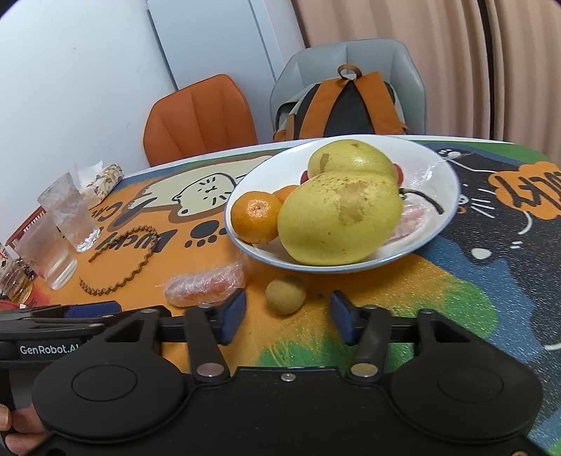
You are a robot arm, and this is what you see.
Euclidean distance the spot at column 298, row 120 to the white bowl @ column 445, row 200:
54 centimetres
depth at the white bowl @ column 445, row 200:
17 centimetres
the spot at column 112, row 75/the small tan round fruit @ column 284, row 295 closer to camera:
The small tan round fruit @ column 284, row 295
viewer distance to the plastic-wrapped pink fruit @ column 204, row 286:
19 centimetres
